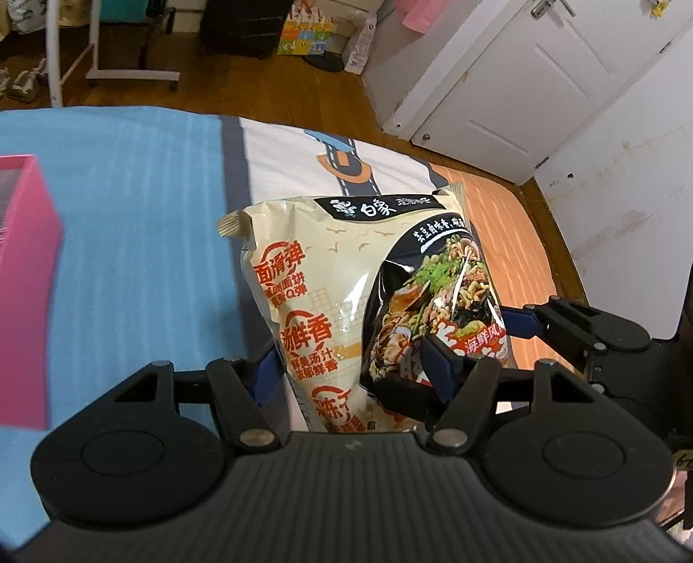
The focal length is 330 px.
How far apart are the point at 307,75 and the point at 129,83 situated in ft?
2.602

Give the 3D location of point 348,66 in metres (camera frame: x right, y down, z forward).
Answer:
(0.007, -1.085, 1.414)

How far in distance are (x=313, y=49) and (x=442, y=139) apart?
30.82 inches

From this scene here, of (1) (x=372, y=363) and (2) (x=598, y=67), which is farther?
(2) (x=598, y=67)

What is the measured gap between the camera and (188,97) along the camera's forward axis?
3.075 ft

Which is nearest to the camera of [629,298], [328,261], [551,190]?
[328,261]

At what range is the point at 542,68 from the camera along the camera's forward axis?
3.110 feet

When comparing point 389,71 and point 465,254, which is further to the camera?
point 389,71

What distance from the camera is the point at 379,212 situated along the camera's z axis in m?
0.149

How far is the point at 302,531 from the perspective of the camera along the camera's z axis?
40mm

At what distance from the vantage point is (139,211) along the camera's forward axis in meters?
0.292

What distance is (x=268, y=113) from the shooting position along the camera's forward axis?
1075 mm

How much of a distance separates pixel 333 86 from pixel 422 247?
147.3cm

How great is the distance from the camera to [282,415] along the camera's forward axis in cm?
27.1

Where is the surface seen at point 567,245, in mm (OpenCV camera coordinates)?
(1168, -177, 1453)

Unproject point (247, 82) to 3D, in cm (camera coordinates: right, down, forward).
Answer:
(-40.1, -78.6, 109.6)

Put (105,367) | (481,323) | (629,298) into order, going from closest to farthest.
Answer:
(481,323) → (105,367) → (629,298)

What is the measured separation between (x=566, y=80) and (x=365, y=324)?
1.546 meters

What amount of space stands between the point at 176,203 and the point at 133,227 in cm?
5.6

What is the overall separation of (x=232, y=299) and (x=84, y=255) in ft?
0.535

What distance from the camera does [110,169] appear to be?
0.947 ft

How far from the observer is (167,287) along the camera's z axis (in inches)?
10.97

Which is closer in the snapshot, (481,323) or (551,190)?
(481,323)
